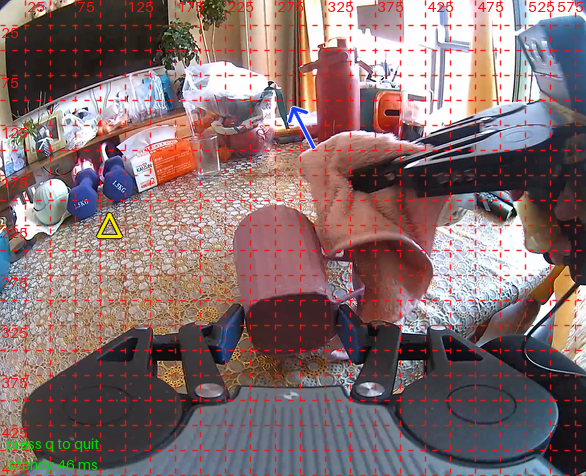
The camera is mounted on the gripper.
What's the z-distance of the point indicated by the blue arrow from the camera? 162 cm
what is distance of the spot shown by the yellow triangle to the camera 38 cm
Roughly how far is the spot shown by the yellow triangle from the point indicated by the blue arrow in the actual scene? 154 cm
